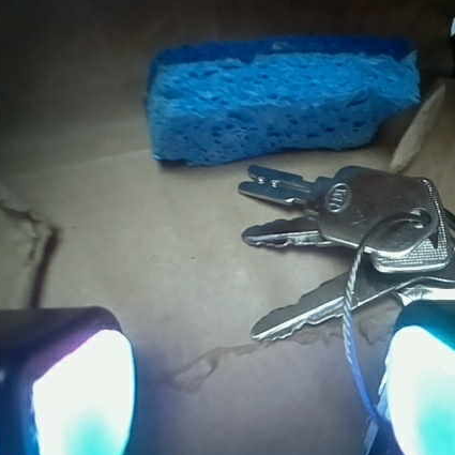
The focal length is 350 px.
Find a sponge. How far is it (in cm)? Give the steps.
Position in the image: (227, 102)
Opposite edges: (146, 112), (418, 78)
Size in the image = √((418 - 146)² + (112 - 78)²) = 274 px
Physical size ≈ 7.1 cm
Distance = focal length · physical size / size in the image = 350 · 7.1 / 274 = 9.1 cm
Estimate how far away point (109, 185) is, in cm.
9.8
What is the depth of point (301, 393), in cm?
7.9
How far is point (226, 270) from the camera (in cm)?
9.1
